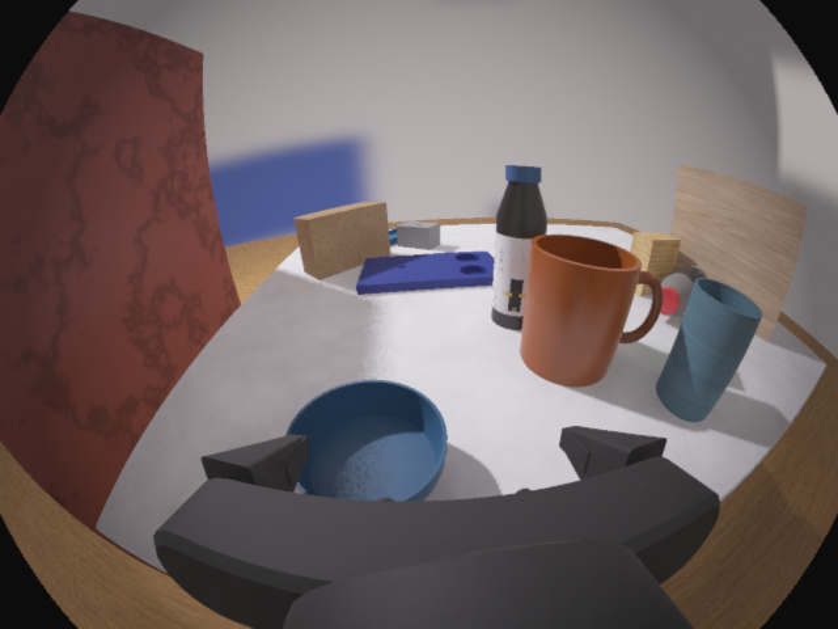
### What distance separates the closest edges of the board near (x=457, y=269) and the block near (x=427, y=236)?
approx. 2.1 inches

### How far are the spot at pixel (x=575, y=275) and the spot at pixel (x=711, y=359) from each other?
approx. 4.4 inches

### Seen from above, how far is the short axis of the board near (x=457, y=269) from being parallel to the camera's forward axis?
approx. 3°

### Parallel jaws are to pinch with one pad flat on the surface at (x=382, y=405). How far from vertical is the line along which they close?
approx. 75°

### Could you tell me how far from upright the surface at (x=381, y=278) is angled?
approx. 89°

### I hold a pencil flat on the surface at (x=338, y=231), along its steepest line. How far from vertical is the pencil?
approx. 0°

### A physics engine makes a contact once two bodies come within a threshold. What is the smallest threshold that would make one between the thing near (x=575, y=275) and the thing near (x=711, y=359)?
approx. 0.9 inches

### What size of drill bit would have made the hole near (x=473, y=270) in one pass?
approx. 1.4 inches

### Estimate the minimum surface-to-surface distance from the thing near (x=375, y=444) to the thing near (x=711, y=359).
approx. 6.5 inches

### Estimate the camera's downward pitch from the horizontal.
approx. 29°

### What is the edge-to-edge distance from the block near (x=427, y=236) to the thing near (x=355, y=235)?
approx. 1.6 inches

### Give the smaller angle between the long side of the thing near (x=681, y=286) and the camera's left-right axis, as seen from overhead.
approx. 23°

